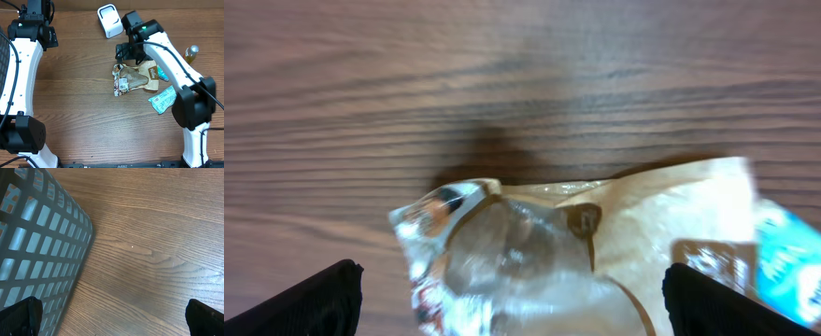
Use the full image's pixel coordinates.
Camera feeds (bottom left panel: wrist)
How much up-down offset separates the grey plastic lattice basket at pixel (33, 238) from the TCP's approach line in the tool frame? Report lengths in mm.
up: 6
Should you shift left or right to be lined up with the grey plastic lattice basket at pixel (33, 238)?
left
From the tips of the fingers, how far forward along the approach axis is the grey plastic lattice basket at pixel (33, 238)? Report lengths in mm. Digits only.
104
